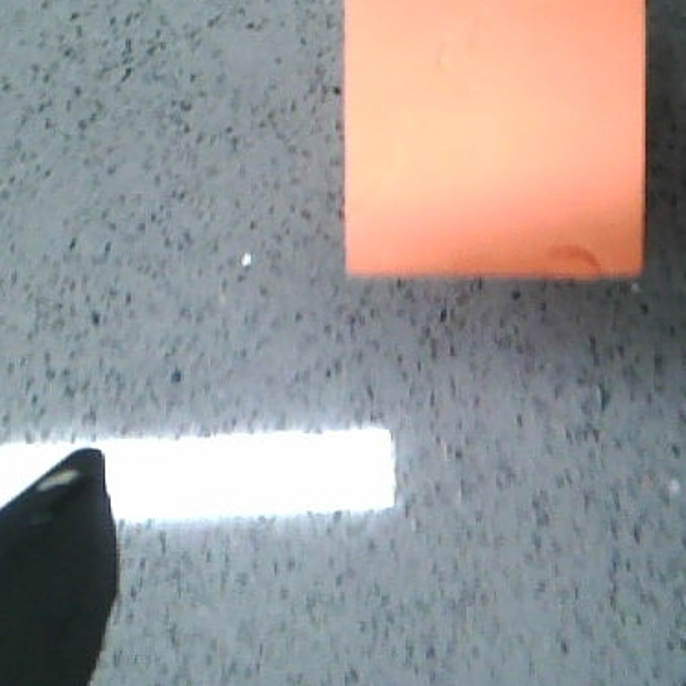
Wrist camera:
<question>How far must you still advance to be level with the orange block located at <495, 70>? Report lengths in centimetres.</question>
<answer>8.5 centimetres forward.</answer>
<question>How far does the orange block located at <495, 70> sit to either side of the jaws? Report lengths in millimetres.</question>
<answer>Maybe 14 millimetres to the right.</answer>
